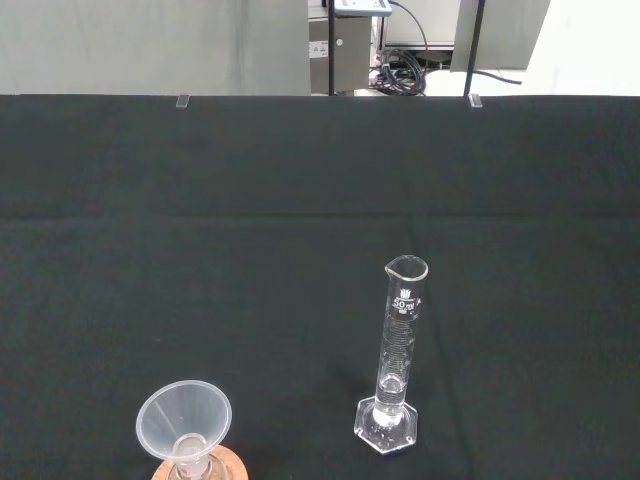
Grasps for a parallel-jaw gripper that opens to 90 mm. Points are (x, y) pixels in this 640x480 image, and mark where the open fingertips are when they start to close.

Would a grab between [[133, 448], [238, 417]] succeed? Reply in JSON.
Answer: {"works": true}

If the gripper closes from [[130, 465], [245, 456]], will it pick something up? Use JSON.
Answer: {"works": true}

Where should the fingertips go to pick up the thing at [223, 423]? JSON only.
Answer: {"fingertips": [[128, 459], [247, 423]]}

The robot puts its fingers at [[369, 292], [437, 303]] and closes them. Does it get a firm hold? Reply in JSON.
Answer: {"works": true}

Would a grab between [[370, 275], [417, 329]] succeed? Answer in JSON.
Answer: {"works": true}

